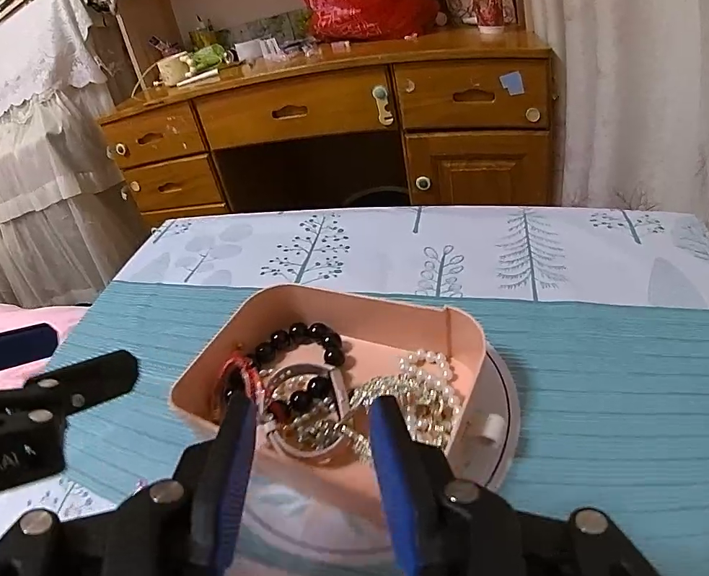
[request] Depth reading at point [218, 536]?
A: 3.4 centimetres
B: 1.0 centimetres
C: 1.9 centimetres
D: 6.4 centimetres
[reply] D
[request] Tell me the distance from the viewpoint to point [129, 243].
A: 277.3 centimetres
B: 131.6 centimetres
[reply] B
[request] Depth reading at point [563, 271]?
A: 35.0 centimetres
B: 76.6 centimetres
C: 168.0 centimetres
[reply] A
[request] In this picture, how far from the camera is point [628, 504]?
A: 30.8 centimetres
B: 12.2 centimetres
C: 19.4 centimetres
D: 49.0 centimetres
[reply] C
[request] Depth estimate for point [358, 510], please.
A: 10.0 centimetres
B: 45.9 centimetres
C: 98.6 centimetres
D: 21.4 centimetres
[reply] D
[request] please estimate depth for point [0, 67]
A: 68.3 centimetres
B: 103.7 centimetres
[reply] B
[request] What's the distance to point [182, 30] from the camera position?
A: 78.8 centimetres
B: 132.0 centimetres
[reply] B
